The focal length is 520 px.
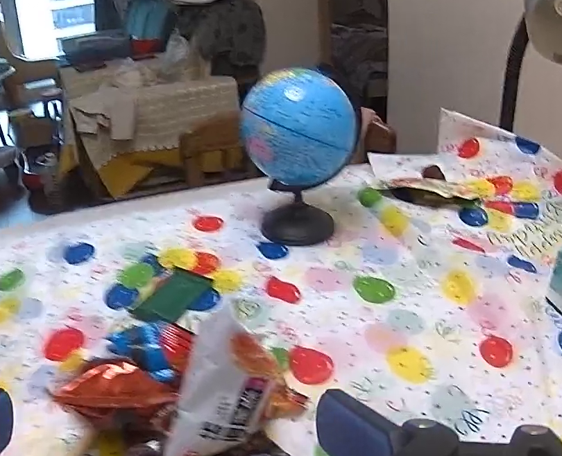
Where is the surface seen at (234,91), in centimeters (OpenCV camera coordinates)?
(-18.1, -57.6, 212.5)

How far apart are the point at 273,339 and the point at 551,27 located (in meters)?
0.486

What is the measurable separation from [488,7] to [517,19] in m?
0.085

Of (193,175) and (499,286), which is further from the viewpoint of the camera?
(193,175)

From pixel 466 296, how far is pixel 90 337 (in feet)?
1.317

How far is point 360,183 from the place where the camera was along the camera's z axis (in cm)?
75.3

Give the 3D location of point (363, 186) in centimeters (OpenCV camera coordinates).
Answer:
(12.0, -6.1, 74.4)

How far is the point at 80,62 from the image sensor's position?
2.771m

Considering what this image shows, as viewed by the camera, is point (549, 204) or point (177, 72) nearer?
point (549, 204)

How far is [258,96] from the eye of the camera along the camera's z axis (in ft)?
1.891

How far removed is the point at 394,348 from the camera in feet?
1.564

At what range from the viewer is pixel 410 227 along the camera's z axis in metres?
0.639

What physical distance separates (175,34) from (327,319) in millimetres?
2199

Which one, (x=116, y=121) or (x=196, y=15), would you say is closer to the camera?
(x=116, y=121)

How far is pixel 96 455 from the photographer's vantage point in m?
0.356

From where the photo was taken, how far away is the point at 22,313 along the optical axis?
51.1cm

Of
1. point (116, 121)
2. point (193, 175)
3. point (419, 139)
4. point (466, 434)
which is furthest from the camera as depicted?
point (116, 121)

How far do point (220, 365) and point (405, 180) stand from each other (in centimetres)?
53.4

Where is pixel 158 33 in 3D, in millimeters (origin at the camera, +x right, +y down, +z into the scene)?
(-713, -1226, 3013)

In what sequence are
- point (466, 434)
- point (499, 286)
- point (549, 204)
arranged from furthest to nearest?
point (549, 204) > point (499, 286) > point (466, 434)

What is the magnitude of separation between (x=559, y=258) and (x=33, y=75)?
4.616m

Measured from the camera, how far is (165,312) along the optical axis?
0.510 metres

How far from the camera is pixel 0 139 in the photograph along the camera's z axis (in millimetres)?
3179
